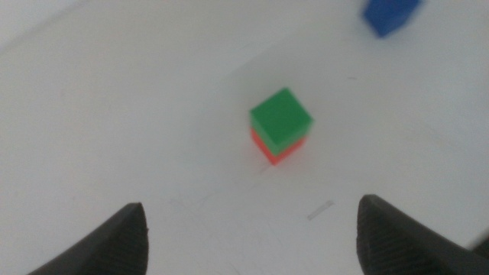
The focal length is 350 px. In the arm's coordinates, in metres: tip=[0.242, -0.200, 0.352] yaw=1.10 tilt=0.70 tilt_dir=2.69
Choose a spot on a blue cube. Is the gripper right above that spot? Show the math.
Blue cube: at (387, 14)
Spot straight below the gripper: (258, 248)
Offset right in the image ≈ 0.184 m
Offset up in the image ≈ 0.290 m
Image right, in the arm's axes = (cos(yaw), sin(yaw)) = (cos(1.10), sin(1.10)) = (0.454, 0.891)
Image up, in the arm's axes = (-sin(yaw), cos(yaw)) = (-0.891, 0.454)
Move = offset right · image right + offset up · image up = 0.184 · (0.454, 0.891) + 0.290 · (-0.891, 0.454) = (-0.175, 0.296) m
New position = tip + move = (0.242, -0.200) + (-0.175, 0.296) = (0.067, 0.096) m
Length of the move = √((-0.175)² + 0.296²) = 0.344 m
Lined up (within 0.02 m)? 0.344 ≥ 0.02, so no
